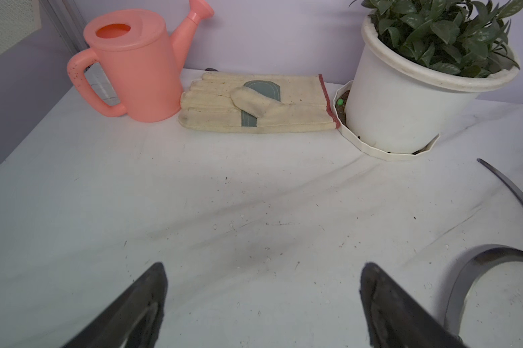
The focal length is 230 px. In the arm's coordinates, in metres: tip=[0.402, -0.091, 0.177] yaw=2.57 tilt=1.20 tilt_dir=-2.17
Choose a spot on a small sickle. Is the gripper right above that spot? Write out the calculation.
Small sickle: at (498, 254)
Spot straight below the gripper: (257, 324)
Error right in the image ≈ 0.274 m
Error up in the image ≈ 0.060 m
Image right, in the arm's axes = (cos(yaw), sin(yaw)) = (cos(2.57), sin(2.57)) = (-0.841, 0.541)
Image up, in the arm's axes = (-sin(yaw), cos(yaw)) = (-0.541, -0.841)
Move = error right · image right + error up · image up = 0.274 · (-0.841, 0.541) + 0.060 · (-0.541, -0.841) = (-0.263, 0.098) m
Goal = tip + move = (0.402, -0.091) + (-0.263, 0.098) = (0.139, 0.007) m
Length of the move = √((-0.263)² + 0.098²) = 0.281 m
Lined up (within 0.02 m)? 0.281 ≥ 0.02, so no
